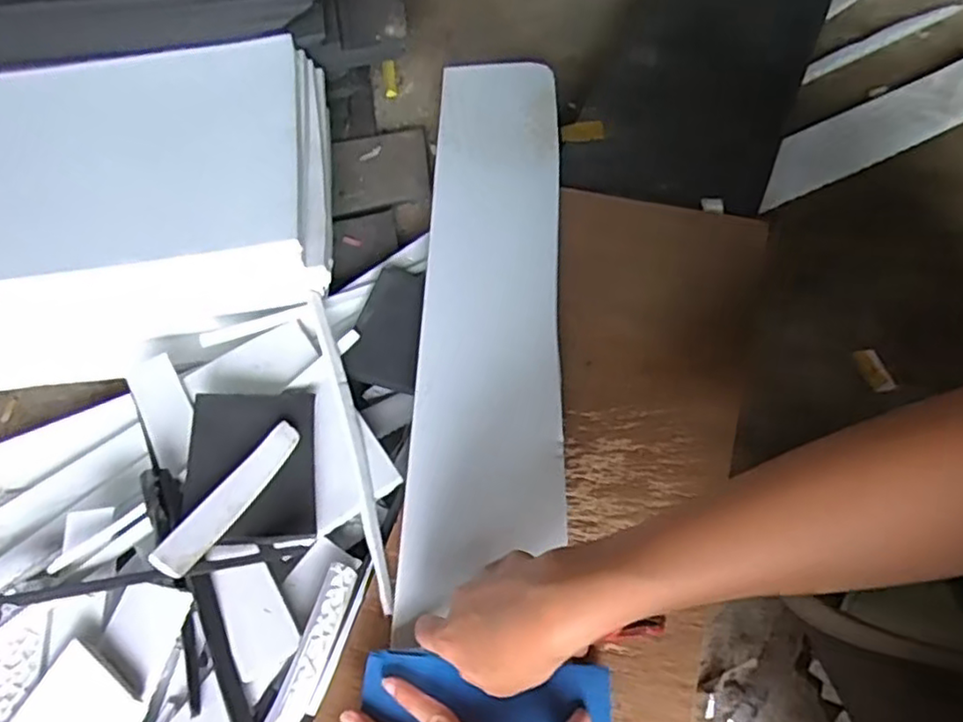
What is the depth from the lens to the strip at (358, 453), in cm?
53.5
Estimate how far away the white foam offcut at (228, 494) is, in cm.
48.2
